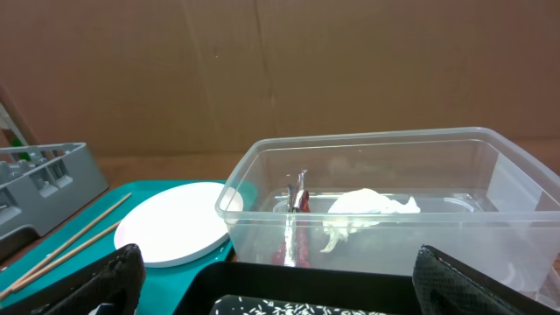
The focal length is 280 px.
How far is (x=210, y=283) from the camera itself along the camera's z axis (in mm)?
297

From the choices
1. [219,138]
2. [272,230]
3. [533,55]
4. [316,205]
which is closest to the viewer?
[272,230]

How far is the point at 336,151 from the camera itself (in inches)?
16.11

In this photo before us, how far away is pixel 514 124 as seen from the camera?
0.524 metres

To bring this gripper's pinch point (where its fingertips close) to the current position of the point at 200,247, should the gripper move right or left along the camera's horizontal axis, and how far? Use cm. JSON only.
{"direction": "left", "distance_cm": 9.8}

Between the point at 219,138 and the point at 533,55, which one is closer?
the point at 533,55

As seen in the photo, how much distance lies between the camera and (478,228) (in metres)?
0.227

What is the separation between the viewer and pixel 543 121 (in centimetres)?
51.1

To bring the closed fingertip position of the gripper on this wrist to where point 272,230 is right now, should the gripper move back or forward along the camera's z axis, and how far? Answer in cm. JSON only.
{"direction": "forward", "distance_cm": 18.0}

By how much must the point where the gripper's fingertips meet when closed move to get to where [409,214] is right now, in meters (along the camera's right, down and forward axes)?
(0.113, 0.015, 0.146)

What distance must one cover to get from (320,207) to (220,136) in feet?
1.128

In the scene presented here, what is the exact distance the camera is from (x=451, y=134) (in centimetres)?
36.4

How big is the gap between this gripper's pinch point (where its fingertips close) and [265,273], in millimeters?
208

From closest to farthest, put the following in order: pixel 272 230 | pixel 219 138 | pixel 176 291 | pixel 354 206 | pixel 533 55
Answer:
pixel 272 230
pixel 176 291
pixel 354 206
pixel 533 55
pixel 219 138

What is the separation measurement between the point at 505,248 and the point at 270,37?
481 millimetres

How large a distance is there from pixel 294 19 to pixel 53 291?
21.48 inches

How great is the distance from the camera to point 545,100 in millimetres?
496

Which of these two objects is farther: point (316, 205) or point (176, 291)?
point (316, 205)

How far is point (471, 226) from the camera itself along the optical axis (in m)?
0.227

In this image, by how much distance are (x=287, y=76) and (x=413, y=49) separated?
0.235 meters

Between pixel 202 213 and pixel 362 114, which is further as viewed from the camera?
pixel 362 114

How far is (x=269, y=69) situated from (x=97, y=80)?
0.424 meters

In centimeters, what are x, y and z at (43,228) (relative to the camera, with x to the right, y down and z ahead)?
(-38.8, 12.0, 46.6)

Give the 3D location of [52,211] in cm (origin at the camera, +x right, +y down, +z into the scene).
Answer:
(-38.3, 9.4, 47.9)

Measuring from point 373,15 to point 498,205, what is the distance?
14.08 inches

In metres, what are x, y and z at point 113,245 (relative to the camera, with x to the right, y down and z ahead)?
(-0.245, 0.133, 0.420)

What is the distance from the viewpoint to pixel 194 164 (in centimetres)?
66.0
